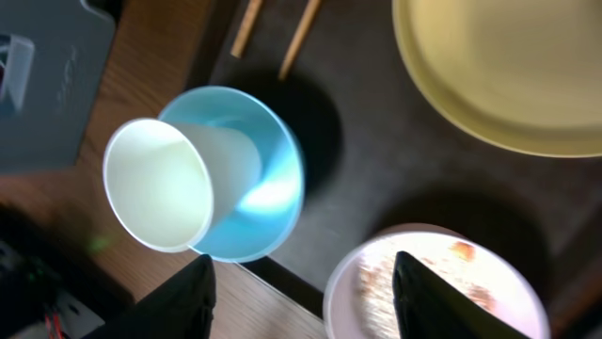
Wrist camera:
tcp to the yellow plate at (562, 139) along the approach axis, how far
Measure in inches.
Looks like 3.8 in.

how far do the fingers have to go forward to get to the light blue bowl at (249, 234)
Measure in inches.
4.7 in ahead.

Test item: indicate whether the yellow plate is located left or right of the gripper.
Easy: right.

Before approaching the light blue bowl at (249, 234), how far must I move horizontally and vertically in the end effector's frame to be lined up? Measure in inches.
The gripper should go 1.5 in to the left and 2.8 in down.

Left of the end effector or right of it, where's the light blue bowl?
Left!

